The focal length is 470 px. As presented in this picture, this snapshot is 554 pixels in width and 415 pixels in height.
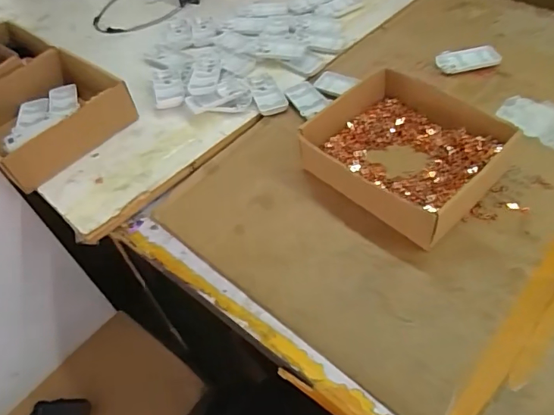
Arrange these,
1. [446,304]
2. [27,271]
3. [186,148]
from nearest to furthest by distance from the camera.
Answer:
[446,304], [186,148], [27,271]

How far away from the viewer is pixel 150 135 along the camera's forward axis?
0.713 metres

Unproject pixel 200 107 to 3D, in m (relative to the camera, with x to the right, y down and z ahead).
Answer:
(-0.115, -0.151, 0.702)

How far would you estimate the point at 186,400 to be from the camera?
2.877 ft

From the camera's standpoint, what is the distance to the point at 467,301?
491mm

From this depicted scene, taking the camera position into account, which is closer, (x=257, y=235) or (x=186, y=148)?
(x=257, y=235)

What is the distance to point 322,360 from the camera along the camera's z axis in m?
0.481

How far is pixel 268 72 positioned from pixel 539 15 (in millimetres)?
476

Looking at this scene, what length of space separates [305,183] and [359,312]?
0.199 m

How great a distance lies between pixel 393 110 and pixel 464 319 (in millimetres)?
312

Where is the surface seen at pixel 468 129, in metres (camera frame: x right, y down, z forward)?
(0.246, -0.100, 0.598)

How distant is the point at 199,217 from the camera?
2.055 feet

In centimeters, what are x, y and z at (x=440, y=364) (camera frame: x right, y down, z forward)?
(16.0, 15.4, 45.6)

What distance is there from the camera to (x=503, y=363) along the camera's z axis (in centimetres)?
44.5

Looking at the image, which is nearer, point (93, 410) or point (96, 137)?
point (96, 137)

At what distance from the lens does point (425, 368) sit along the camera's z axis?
45.7 centimetres

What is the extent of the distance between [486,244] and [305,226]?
0.211 meters

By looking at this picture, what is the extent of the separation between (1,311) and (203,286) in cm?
45.4

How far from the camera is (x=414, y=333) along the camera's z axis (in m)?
0.481

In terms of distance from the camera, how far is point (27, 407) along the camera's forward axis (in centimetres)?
86.4

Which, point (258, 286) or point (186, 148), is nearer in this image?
point (258, 286)

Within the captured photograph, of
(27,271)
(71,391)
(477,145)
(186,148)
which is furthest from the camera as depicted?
(71,391)
